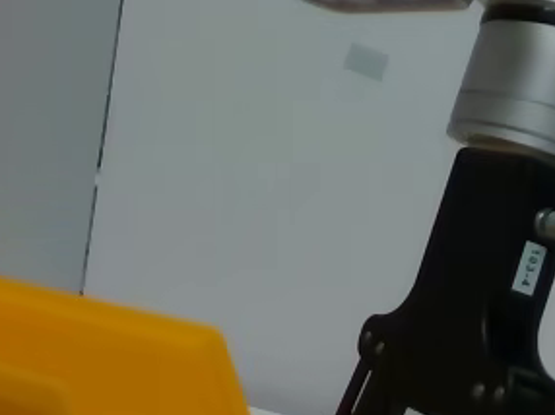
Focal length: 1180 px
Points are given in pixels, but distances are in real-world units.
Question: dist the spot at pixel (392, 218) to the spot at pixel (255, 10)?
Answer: around 187 millimetres

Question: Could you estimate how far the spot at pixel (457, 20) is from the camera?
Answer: around 851 millimetres

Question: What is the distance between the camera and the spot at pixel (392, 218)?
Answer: around 870 millimetres

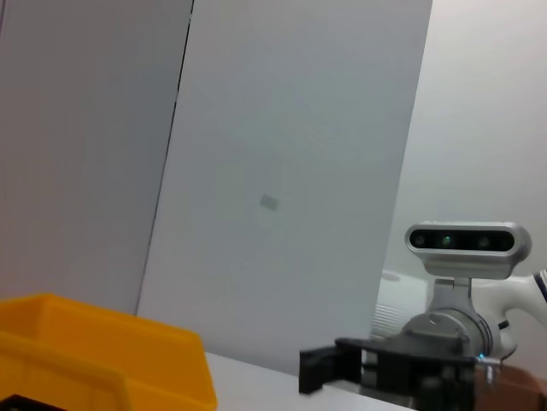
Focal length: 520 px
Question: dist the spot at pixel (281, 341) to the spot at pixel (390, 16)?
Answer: around 561 millimetres

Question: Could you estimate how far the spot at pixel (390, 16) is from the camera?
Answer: around 853 millimetres

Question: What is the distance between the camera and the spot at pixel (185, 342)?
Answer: around 512 millimetres

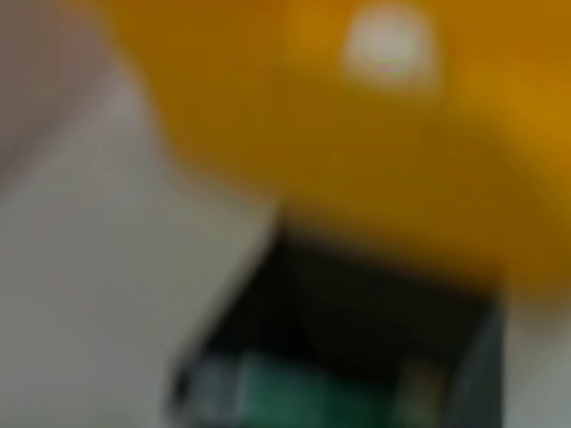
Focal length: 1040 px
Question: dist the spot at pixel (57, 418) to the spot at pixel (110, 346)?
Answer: around 40 millimetres

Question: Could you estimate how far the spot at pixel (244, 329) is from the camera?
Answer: around 391 millimetres

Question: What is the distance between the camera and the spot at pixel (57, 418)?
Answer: around 453 millimetres

